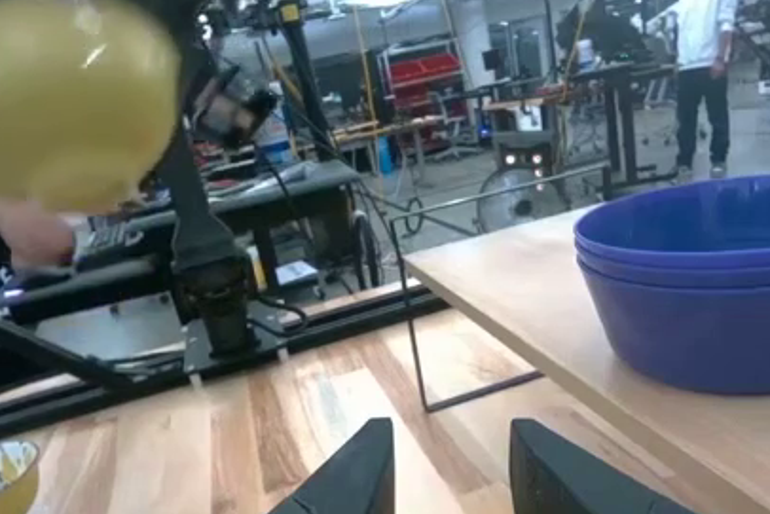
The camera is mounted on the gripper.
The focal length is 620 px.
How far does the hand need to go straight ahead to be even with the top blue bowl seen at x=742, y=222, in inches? about 7.3in
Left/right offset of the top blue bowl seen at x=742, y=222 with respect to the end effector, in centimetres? right 15.0cm
